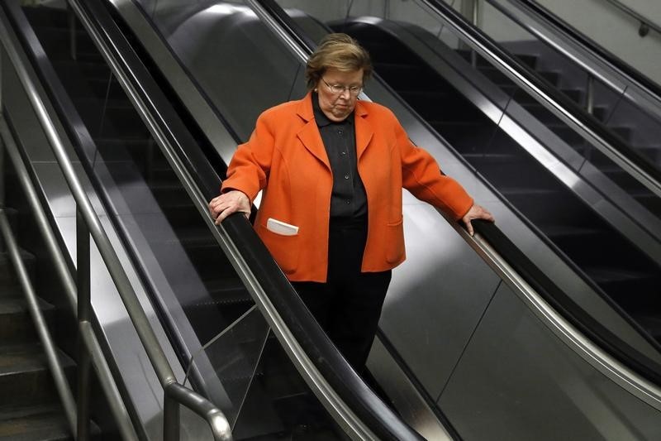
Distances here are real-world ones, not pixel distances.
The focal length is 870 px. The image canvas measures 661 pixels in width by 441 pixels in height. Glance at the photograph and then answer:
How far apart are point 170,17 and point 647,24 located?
140 inches

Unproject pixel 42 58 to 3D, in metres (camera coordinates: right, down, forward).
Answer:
(-1.31, -0.74, 3.97)

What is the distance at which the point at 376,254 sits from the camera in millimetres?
2658

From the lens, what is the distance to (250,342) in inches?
85.9

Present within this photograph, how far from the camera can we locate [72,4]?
3.90 m

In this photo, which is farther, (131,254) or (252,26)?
(252,26)

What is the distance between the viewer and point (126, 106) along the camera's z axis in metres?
3.26

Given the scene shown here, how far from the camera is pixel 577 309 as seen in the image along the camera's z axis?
102 inches

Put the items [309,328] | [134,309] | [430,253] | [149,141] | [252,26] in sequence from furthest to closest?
1. [252,26]
2. [430,253]
3. [149,141]
4. [134,309]
5. [309,328]

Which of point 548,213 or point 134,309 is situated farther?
point 548,213

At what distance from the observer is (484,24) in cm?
591

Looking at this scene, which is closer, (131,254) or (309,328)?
(309,328)

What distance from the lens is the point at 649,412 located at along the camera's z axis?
2.95 m

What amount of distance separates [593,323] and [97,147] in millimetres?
1997

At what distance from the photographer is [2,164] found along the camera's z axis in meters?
3.97

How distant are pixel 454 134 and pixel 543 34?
1.33 m

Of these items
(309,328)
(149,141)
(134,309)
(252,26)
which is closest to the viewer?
(309,328)

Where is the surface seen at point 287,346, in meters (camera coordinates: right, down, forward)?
(-0.10, 0.30, 2.08)

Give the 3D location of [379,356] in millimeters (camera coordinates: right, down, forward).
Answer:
(198, 545, 3500)

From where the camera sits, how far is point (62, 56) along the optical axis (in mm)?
3928

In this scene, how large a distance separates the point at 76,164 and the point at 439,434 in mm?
1756

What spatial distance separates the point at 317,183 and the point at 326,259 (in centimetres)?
23

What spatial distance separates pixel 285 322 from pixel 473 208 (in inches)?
39.0
